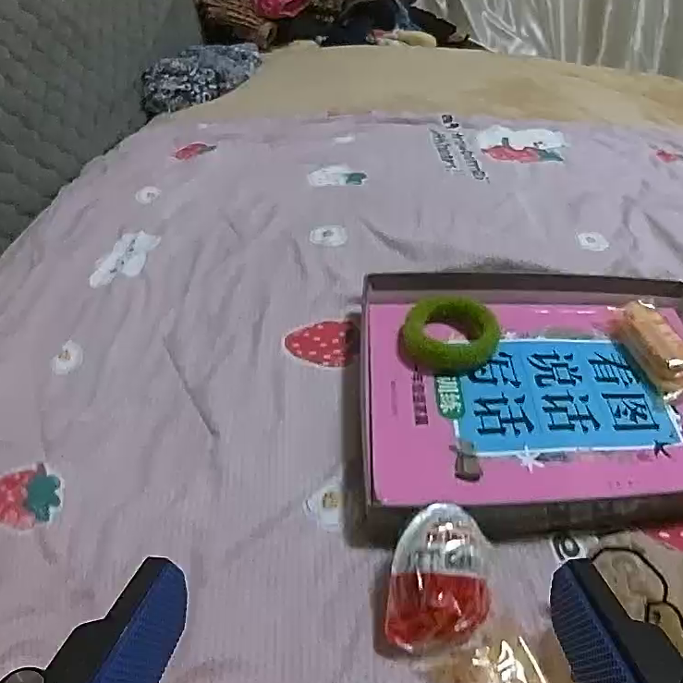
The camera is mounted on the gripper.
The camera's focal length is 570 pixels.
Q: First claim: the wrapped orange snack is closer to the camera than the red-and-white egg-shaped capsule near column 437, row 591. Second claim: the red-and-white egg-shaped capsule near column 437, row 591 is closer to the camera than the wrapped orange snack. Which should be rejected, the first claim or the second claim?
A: The first claim.
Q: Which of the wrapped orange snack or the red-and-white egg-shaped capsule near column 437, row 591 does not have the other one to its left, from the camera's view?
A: The red-and-white egg-shaped capsule.
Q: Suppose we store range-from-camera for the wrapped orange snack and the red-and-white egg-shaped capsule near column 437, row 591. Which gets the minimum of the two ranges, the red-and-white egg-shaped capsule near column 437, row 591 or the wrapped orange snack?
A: The red-and-white egg-shaped capsule.
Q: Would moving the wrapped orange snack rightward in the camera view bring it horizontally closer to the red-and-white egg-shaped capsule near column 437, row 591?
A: No.
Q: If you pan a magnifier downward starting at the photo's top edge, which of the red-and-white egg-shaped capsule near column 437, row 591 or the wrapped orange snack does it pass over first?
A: The wrapped orange snack.
